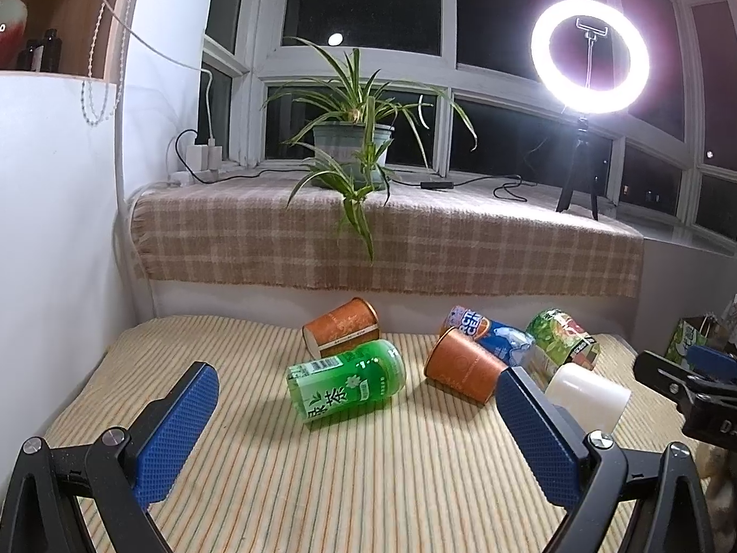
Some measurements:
From the look of it, the checked cloth-covered ledge is 467 millimetres from the camera.
A grasp on the green bottle requires a jaw opening of about 57 millimetres.
Given the orange paper cup seen at (460, 364) and the potted plant seen at (340, 128), the farther one from the lens is the potted plant.
The range from the camera to the green bottle is 326 millimetres.
